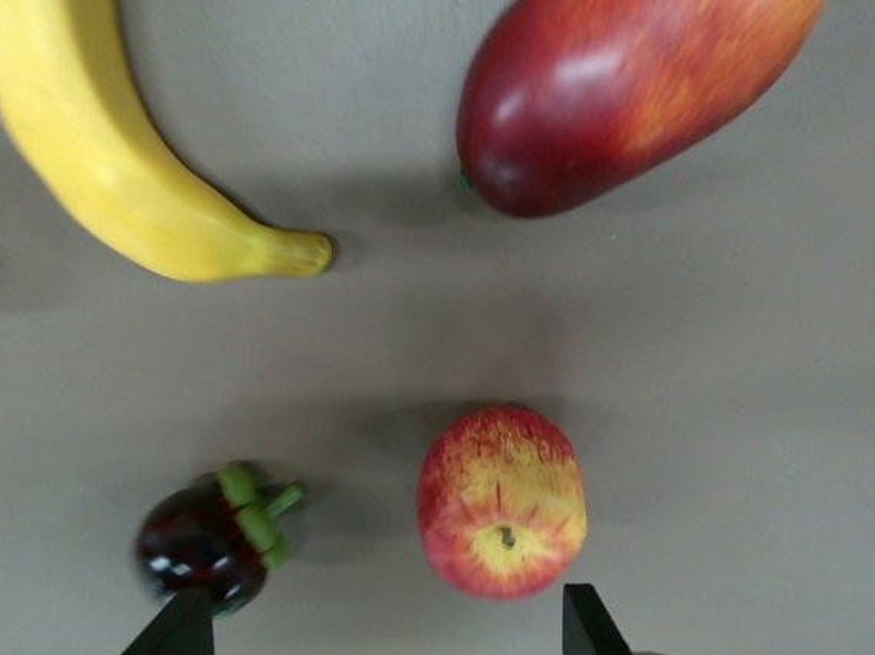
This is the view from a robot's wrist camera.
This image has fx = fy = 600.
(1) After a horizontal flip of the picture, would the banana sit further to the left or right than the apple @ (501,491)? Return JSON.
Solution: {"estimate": "right"}
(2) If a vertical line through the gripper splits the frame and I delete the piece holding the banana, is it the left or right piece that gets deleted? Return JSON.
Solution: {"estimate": "left"}
